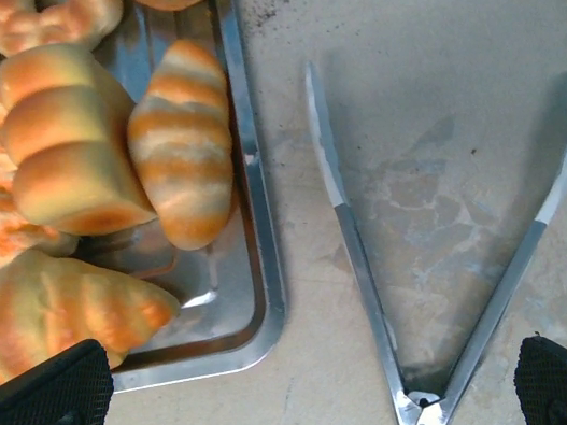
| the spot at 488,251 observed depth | 238 millimetres. |
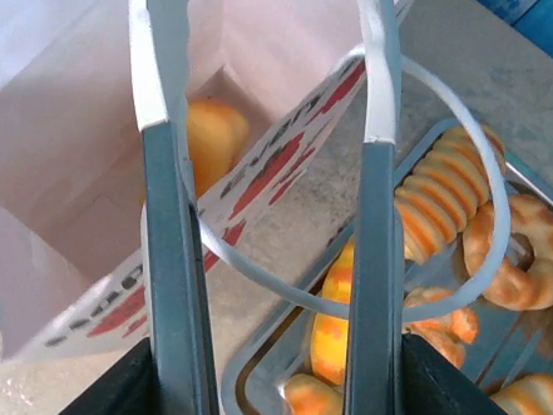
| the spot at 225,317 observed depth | 406 millimetres. |
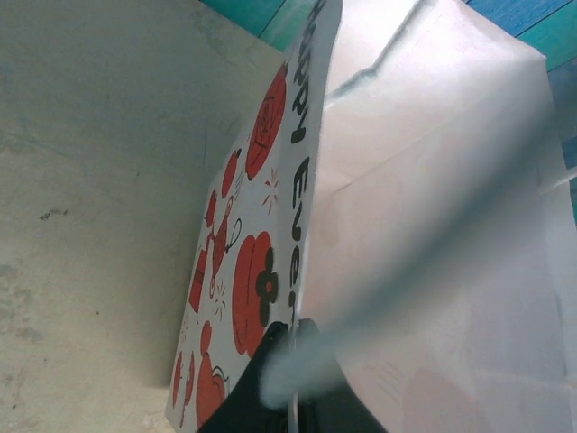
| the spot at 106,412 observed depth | 292 millimetres. |
